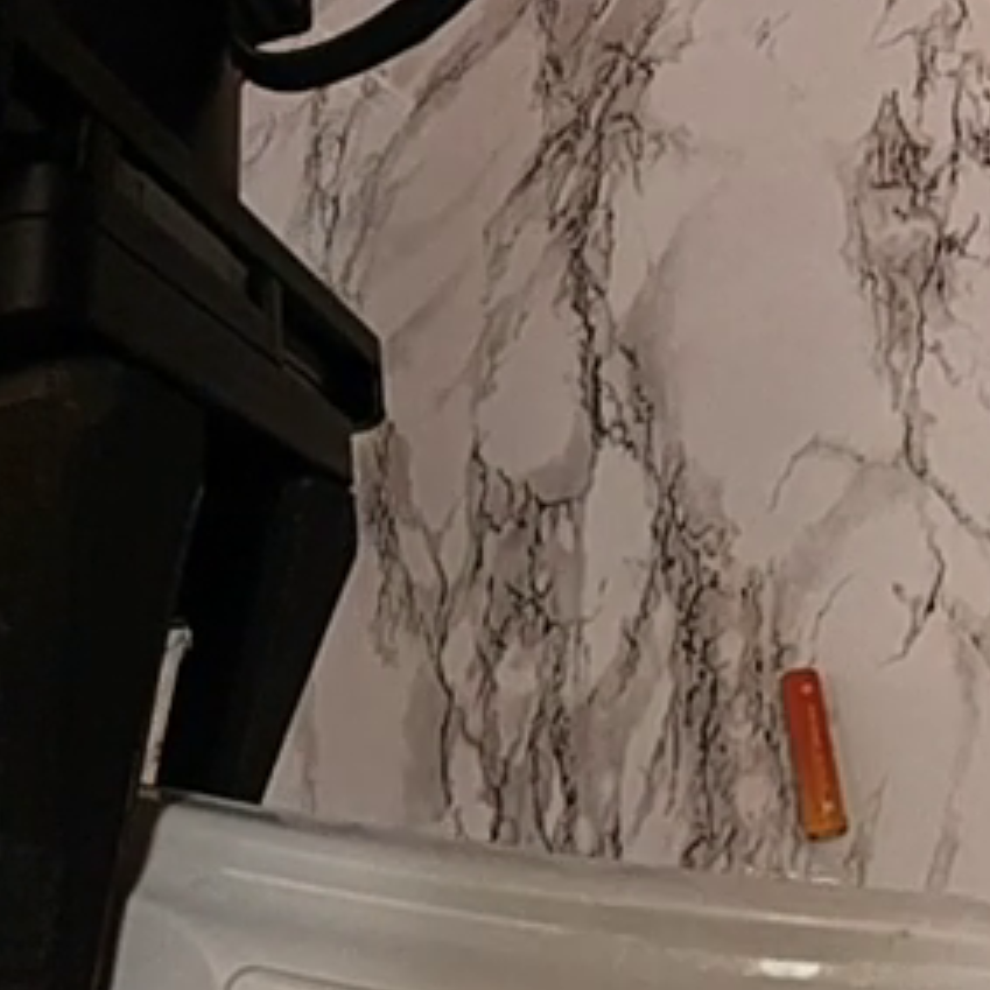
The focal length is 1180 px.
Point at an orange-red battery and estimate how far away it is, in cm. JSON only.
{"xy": [823, 820], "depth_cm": 27.9}
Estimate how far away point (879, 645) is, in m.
0.294
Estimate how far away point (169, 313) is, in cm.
10.1
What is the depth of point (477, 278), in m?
0.436
